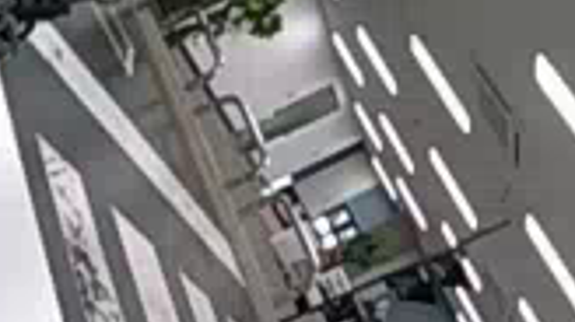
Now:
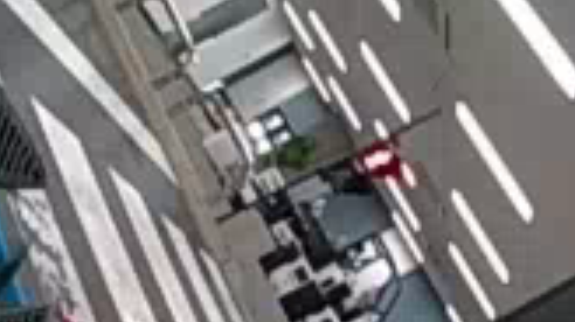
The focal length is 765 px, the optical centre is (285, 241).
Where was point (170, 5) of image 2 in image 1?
[245, 108]
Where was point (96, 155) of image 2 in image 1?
[167, 259]
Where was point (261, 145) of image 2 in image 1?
[326, 240]
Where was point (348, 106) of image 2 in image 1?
[415, 207]
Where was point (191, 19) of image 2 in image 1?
[264, 118]
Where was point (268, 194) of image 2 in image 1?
[333, 297]
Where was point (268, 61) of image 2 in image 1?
[337, 158]
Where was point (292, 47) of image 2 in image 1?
[362, 146]
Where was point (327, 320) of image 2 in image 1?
out of view
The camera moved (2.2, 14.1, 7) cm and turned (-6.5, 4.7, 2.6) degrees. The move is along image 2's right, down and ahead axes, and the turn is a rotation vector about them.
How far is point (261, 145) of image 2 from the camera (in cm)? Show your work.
In image 1: (326, 240)
Lens distortion: small
Without the rotation = (326, 240) rotated by (6.5, -4.7, -2.6) degrees = (261, 152)
Shift in y = 152 - 145 = 7 px, too small to triangulate
Estimated depth ~ 805.9 cm
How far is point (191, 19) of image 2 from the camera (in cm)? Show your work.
In image 1: (264, 118)
Lens distortion: small
Without the rotation = (264, 118) rotated by (6.5, -4.7, -2.6) degrees = (192, 28)
Shift in y = 28 - 19 = 9 px, too small to triangulate
Estimated depth ~ 802.9 cm
